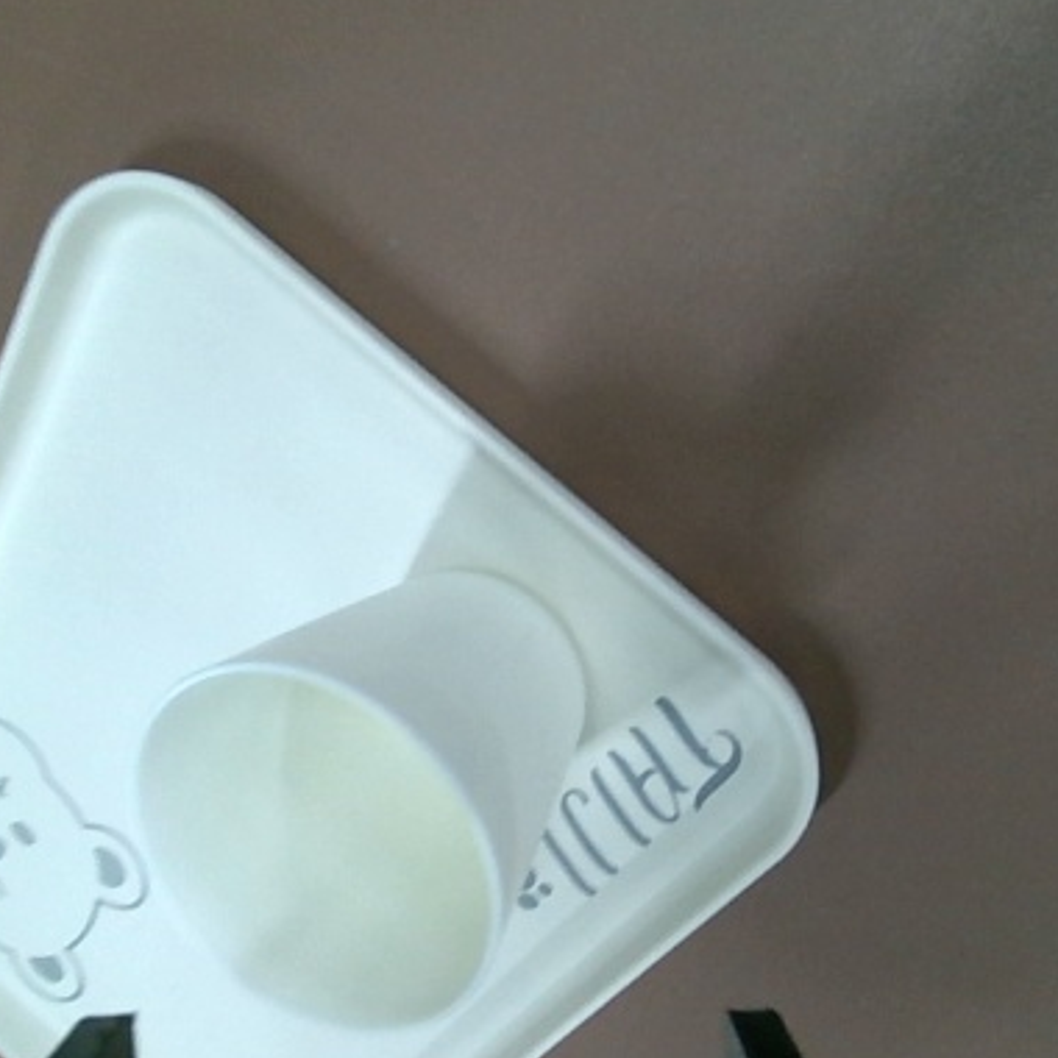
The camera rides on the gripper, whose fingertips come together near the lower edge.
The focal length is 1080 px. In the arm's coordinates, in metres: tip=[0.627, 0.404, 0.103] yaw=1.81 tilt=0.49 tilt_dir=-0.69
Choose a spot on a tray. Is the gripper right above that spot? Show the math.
Tray: pixel (207, 460)
Where the gripper would land: (482, 957)
Offset right in the picture ≈ -0.105 m
Offset up in the picture ≈ 0.059 m
Picture right, in the arm's axes = (cos(yaw), sin(yaw)) = (cos(1.81), sin(1.81)) = (-0.237, 0.972)
Picture up, in the arm's axes = (-sin(yaw), cos(yaw)) = (-0.972, -0.237)
Move = offset right · picture right + offset up · picture up = -0.105 · (-0.237, 0.972) + 0.059 · (-0.972, -0.237) = (-0.032, -0.116) m
New position = tip + move = (0.627, 0.404) + (-0.032, -0.116) = (0.595, 0.288) m
Length of the move = √((-0.032)² + (-0.116)²) = 0.120 m
Lined up (within 0.02 m)? 0.120 ≥ 0.02, so no
